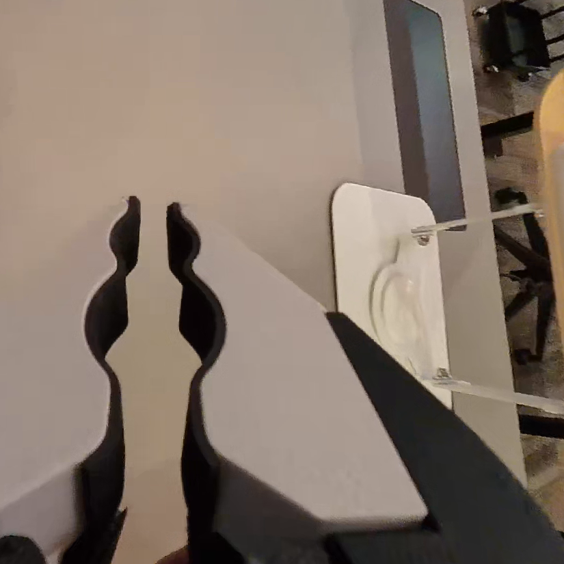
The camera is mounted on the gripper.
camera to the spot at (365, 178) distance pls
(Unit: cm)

54.4

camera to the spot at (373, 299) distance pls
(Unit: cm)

52.2

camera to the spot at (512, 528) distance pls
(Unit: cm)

7.2

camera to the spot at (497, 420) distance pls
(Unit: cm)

68.6

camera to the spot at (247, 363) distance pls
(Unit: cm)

8.6

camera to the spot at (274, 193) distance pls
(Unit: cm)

45.0

